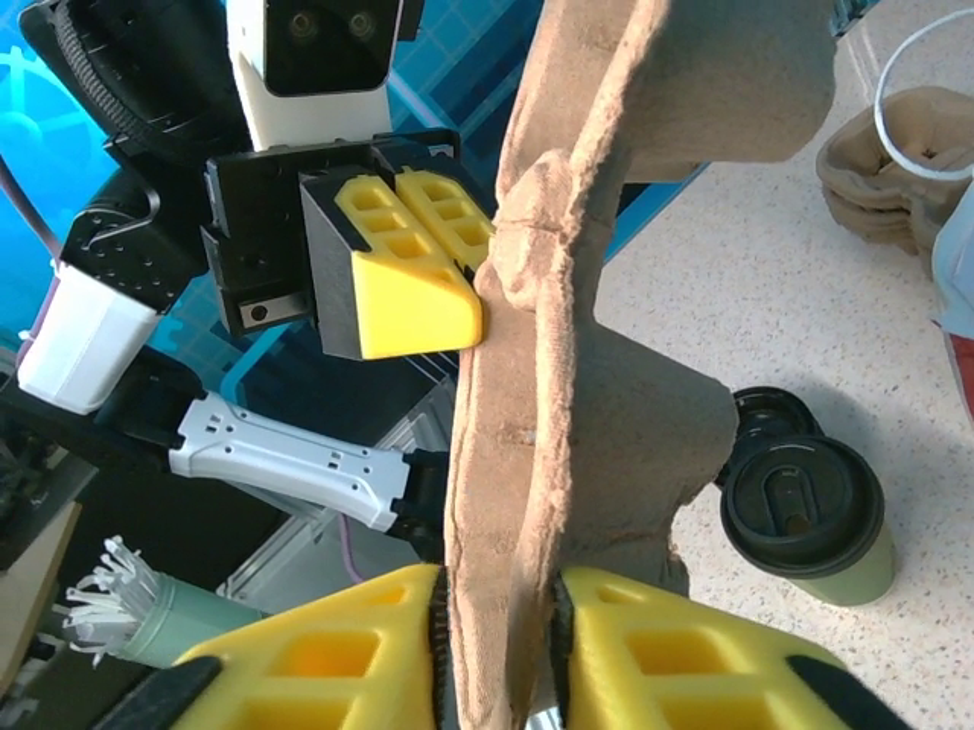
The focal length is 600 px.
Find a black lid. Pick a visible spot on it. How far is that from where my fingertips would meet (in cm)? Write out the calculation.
Where the fingertips would meet: pixel (498, 592), depth ≈ 9.3 cm
Black lid: pixel (802, 502), depth ≈ 33.7 cm
Ahead = object depth - fingertip depth = 33.7 - 9.3 = 24.4 cm
Right of the fingertips ≈ 17.7 cm
Down from the fingertips ≈ 4.0 cm
Straight-line distance = √(ahead² + right² + down²) = √(24.4² + 17.7² + 4.0²) = 30.4 cm
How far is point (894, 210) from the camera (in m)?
0.454
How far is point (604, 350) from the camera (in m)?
0.101
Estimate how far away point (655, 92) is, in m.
0.090
